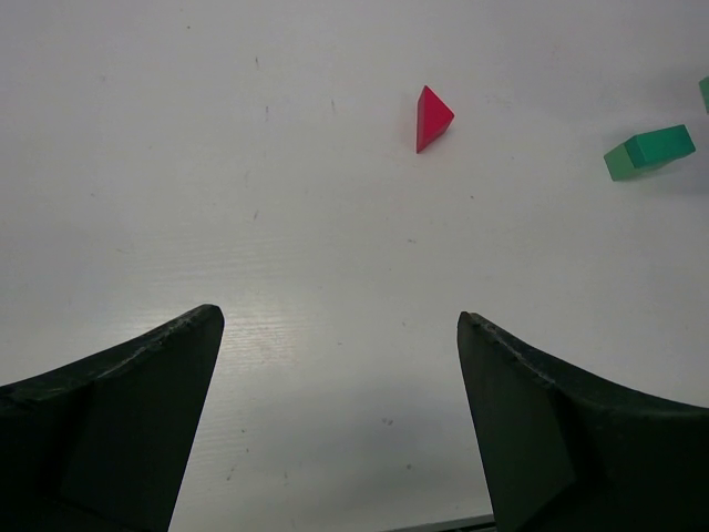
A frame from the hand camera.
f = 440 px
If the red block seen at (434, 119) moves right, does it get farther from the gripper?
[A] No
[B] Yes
B
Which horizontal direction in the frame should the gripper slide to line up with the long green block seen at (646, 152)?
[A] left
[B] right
B
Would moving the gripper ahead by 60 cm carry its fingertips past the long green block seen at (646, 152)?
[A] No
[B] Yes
B
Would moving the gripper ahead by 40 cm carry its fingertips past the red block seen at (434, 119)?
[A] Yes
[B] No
A
